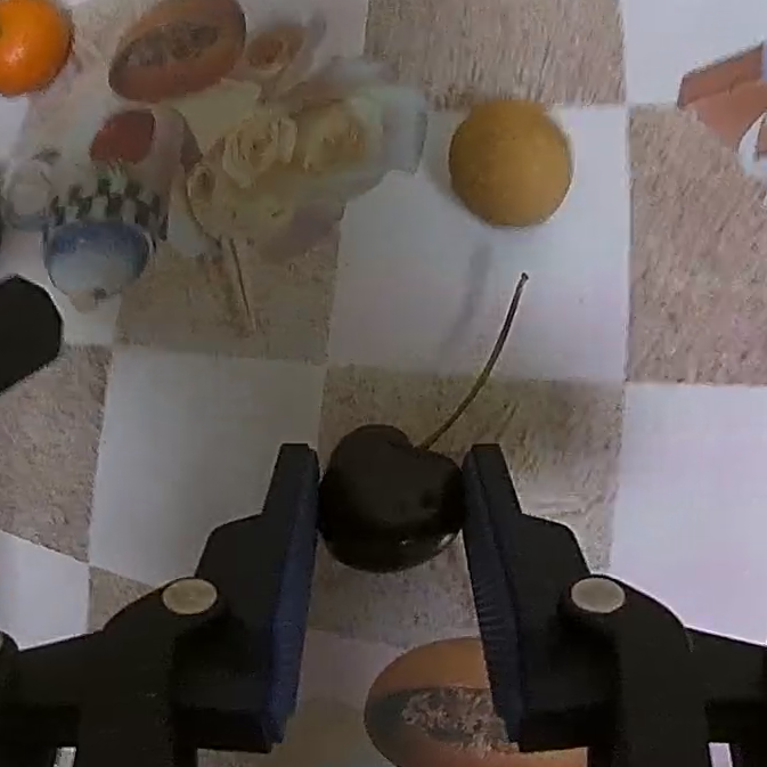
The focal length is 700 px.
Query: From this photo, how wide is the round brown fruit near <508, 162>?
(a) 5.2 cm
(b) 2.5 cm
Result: (b)
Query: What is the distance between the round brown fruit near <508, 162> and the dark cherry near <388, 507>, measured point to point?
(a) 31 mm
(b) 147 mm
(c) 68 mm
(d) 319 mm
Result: (c)
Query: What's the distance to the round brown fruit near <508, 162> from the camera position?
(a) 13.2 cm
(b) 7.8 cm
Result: (a)
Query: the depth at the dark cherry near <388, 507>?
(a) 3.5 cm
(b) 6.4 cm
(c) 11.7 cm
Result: (c)
